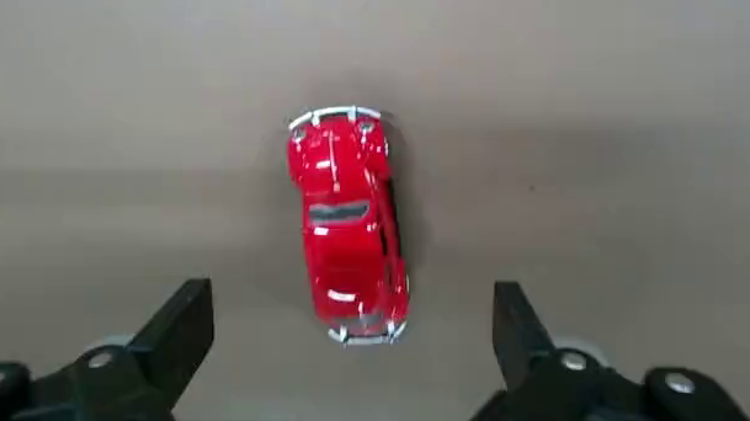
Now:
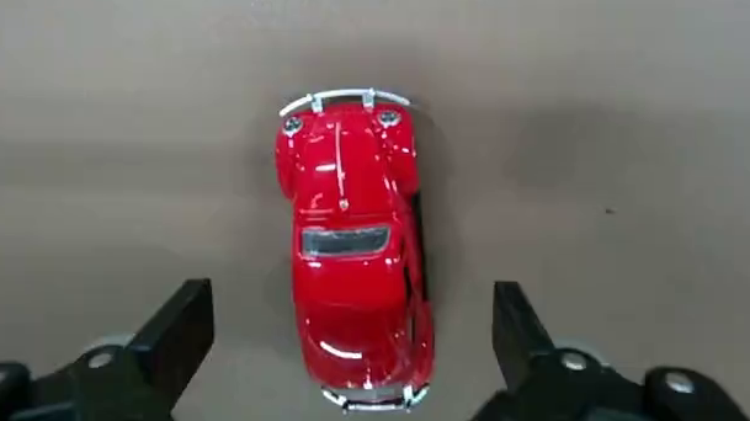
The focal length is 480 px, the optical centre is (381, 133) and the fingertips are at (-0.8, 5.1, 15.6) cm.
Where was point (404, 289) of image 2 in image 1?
[381, 247]
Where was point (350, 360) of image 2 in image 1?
[345, 300]
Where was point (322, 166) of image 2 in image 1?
[320, 163]
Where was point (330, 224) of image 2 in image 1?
[327, 202]
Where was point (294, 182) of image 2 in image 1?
[301, 175]
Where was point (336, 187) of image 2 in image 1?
[331, 177]
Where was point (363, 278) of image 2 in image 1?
[351, 237]
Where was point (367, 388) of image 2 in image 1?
[359, 319]
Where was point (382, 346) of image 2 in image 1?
[367, 288]
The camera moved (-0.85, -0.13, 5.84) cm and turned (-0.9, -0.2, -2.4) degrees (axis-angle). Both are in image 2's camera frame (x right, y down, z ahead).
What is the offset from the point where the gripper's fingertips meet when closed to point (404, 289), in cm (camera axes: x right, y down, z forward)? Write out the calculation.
Match in image 1: (381, 247)
Lens distortion: small
With the camera's turn undone = (381, 247) rotated by (0.9, 0.2, 2.4) degrees = (378, 239)
Shift in y = 239 - 289 = -50 px
Pixels from centre = 239 - 133 = 106 px
Depth = (focal length * move down - pixels from centre * move ahead) / shift = (480 * (-0.13) - 106 * 5.84) / (-50) = (-62.4 - 619.04) / (-50) = -681.44 / (-50) = 13.6 cm
Right of the camera = (x - centre x) * depth / focal length = (404 - 381) * 13.6 / 480 = 0.7 cm
Down from the camera = (y - centre y) * depth / focal length = (289 - 133) * 13.6 / 480 = 4.4 cm
Offset = (right, down, depth) - fingertips = (0.7, 4.4, 13.6) - (-0.8, 5.1, 15.6) = (1.5, -0.7, -2.0) cm
Between the fingers? yes
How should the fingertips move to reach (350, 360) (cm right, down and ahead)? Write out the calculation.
Match in image 1: (345, 300)
Lens distortion: small
With the camera's turn undone = (345, 300) rotated by (0.9, 0.2, 2.4) degrees = (340, 290)
Shift in y = 290 - 360 = -70 px
Pixels from centre = 290 - 133 = 157 px
Depth = (focal length * move down - pixels from centre * move ahead) / shift = (480 * (-0.13) - 157 * 5.84) / (-70) = (-62.4 - 916.88) / (-70) = -979.28 / (-70) = 14.0 cm
Right of the camera = (x - centre x) * depth / focal length = (350 - 381) * 14.0 / 480 = -0.9 cm
Down from the camera = (y - centre y) * depth / focal length = (360 - 133) * 14.0 / 480 = 6.6 cm
Offset = (right, down, depth) - fingertips = (-0.9, 6.6, 14.0) - (-0.8, 5.1, 15.6) = (-0.1, 1.5, -1.6) cm
Between the fingers? maybe
